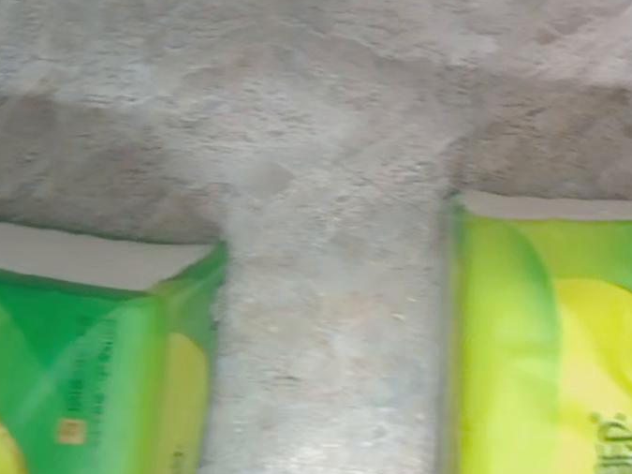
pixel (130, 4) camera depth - 224 millimeters.
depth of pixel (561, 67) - 207 millimeters.
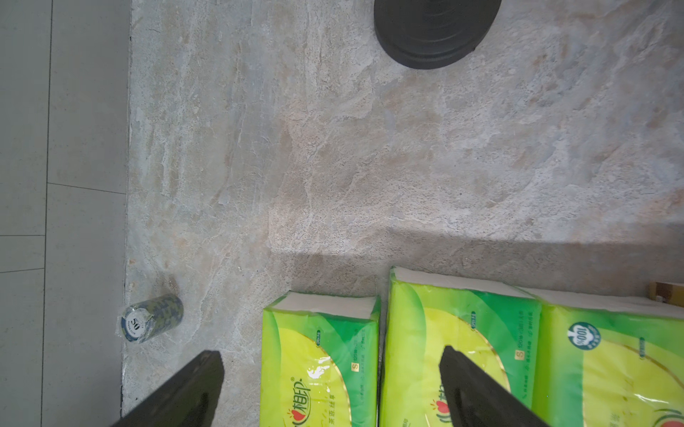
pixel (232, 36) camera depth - 276 millimeters.
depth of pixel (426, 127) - 229 millimeters.
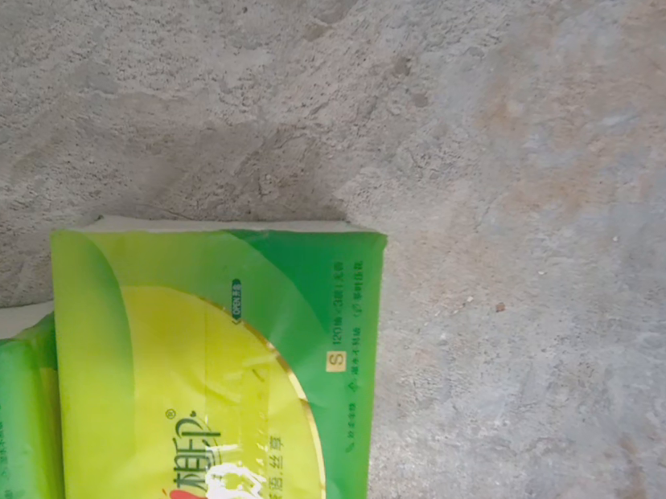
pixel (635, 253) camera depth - 238 millimeters.
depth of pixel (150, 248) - 145 millimeters.
